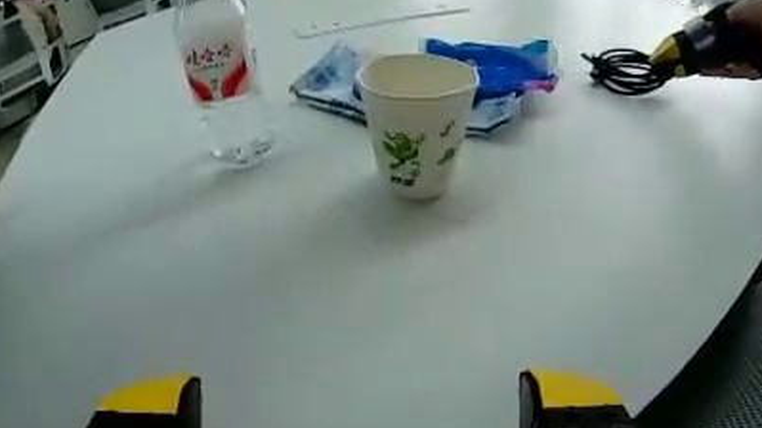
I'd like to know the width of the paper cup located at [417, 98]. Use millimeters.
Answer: 62 mm
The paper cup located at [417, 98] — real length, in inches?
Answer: 3.6 in
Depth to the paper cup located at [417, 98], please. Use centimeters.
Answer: 21.2 cm
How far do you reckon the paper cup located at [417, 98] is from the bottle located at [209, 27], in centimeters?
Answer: 14.6 cm
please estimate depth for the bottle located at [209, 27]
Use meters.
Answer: 0.237 m
